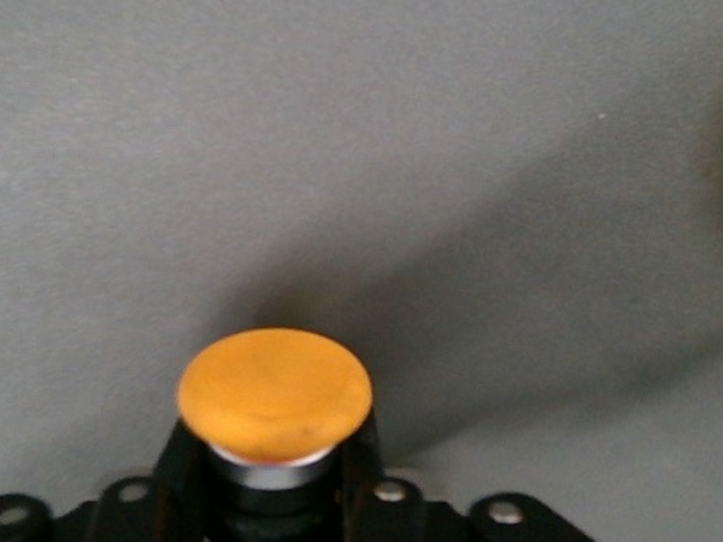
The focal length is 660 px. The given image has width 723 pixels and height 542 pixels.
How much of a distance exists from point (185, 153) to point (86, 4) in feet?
0.113

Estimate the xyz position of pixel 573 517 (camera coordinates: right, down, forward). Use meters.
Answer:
(0.051, 0.059, 0.168)

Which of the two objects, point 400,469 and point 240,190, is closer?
point 240,190

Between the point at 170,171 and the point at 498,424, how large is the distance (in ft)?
0.305

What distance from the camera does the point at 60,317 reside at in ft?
0.470

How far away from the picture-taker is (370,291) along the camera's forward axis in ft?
0.475

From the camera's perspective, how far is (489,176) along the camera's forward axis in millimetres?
137

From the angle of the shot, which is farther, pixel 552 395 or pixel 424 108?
pixel 552 395

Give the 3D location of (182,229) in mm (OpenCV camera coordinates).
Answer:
(-38, -9, 138)

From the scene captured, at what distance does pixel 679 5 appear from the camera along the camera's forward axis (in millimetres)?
128

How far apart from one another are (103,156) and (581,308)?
107 millimetres

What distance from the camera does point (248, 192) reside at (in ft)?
0.446

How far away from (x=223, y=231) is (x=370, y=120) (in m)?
0.039

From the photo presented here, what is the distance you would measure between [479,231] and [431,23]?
4.4 centimetres

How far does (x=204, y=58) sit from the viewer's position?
12.6cm

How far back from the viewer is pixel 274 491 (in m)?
0.126

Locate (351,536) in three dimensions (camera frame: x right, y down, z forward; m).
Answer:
(-0.002, 0.040, 0.103)

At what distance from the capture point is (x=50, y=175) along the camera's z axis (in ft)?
0.434

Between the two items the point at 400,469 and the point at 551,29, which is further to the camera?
the point at 400,469

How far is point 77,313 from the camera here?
0.143 meters

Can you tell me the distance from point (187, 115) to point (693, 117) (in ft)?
0.334
